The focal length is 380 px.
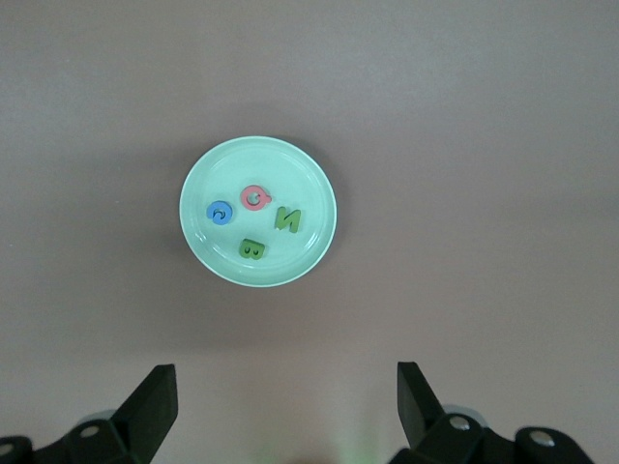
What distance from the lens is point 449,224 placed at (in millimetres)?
505

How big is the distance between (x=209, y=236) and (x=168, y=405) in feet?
1.23

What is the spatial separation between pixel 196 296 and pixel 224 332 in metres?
0.07

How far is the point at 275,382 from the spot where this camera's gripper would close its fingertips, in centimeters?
45.8

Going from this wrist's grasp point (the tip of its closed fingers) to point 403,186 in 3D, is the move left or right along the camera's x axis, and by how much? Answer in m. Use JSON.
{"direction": "right", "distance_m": 0.131}

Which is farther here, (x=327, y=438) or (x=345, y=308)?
(x=327, y=438)

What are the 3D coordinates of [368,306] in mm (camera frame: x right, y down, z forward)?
(83, 107, 544)

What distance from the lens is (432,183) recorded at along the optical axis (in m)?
0.49

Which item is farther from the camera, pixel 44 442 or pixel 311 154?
pixel 44 442

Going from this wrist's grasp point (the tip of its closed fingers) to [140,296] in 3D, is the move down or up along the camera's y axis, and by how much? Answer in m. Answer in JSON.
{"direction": "down", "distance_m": 0.031}

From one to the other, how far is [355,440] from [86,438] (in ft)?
2.02

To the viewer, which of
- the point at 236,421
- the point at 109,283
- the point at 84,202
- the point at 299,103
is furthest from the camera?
the point at 236,421

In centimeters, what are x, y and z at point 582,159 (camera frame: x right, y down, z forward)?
(34.9, -9.6, 47.8)

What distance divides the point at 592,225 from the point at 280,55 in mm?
469

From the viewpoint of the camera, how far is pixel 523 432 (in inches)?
3.87

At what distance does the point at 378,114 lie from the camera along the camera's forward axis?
460 mm

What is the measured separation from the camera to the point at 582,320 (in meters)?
0.55

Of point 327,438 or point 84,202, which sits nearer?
point 84,202

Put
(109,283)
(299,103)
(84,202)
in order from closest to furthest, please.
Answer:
(299,103)
(84,202)
(109,283)

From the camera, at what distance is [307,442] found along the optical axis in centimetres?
62.5

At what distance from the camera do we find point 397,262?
0.52 m

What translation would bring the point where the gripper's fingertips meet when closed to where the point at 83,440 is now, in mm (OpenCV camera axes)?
(-50, -4, -65)

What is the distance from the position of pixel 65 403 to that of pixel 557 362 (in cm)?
78.2

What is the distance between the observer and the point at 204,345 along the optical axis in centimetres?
56.4

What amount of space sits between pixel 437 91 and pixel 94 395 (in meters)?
0.68

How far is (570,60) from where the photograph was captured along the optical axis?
0.44 meters

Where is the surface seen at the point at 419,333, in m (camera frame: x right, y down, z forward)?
(0.161, 0.150, 0.558)
